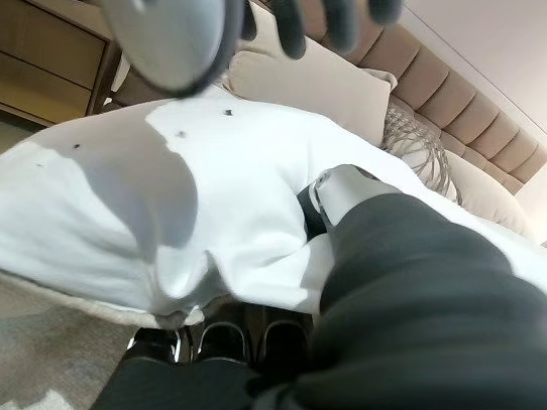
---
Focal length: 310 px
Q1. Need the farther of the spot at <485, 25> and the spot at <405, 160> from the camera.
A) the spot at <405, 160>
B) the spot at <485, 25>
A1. B

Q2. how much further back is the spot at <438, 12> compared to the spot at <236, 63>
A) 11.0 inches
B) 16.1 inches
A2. B

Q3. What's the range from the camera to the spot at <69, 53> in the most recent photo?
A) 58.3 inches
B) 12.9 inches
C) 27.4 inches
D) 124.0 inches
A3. C

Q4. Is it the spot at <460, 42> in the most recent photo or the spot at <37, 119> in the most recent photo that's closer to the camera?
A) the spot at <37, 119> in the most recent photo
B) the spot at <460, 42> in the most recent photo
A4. A

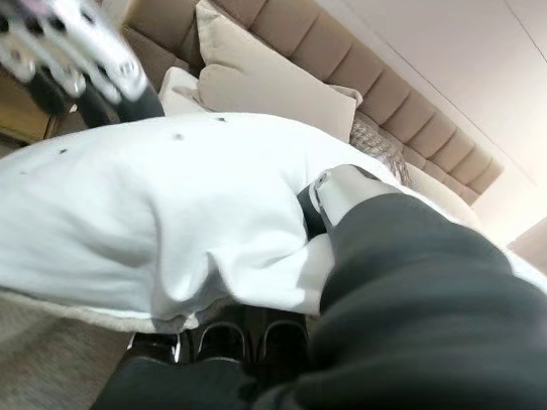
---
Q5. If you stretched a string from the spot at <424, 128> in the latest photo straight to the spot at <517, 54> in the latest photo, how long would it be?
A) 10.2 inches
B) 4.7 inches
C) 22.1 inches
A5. C

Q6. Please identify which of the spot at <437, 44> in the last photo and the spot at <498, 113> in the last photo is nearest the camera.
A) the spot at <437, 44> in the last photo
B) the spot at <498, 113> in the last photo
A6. A

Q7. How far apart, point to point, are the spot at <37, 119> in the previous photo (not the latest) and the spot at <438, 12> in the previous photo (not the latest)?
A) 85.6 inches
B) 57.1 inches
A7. B

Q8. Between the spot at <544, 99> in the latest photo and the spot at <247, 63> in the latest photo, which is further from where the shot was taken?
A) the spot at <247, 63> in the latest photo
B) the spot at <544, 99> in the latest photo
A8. B

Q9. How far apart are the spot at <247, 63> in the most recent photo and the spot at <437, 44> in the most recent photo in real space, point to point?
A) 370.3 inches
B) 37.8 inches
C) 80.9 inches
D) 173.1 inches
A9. B

